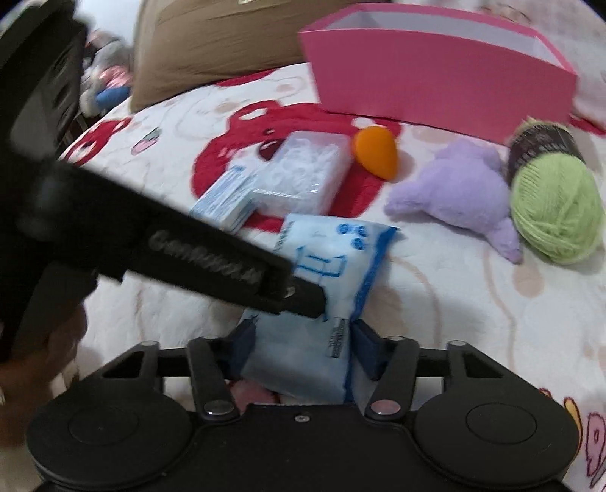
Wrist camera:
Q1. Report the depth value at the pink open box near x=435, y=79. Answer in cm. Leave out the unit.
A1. 20.0

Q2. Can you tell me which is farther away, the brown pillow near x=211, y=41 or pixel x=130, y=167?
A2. brown pillow near x=211, y=41

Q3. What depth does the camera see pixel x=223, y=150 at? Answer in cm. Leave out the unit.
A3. 30.8

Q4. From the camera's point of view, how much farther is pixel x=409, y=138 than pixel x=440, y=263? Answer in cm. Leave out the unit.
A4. 8.2

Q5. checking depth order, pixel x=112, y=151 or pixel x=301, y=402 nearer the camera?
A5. pixel x=301, y=402

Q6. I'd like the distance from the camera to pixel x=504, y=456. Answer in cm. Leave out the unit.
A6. 3.4

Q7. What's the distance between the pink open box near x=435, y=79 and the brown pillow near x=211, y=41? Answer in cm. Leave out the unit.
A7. 46.5

